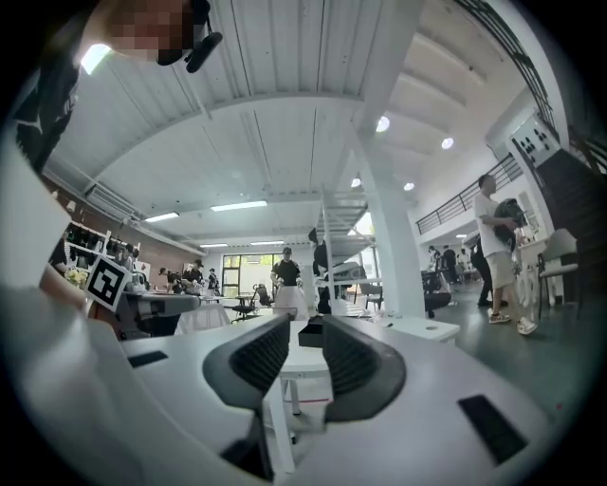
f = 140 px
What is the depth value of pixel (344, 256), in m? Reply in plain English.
From the look of it, pixel (344, 256) is 2.28 m from the camera.
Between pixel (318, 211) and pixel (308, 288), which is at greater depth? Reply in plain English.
Given pixel (318, 211) and pixel (308, 288), the farther one from the lens is pixel (308, 288).
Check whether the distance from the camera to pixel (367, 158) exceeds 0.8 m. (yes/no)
Yes.
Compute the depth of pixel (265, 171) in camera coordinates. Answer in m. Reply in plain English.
Relative to the camera, pixel (265, 171) sits at a depth of 2.29 m.
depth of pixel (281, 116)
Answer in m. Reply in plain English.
The range from the camera to pixel (281, 116) is 1.38 m.
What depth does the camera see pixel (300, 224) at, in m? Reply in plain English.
Looking through the camera, pixel (300, 224) is about 4.56 m away.
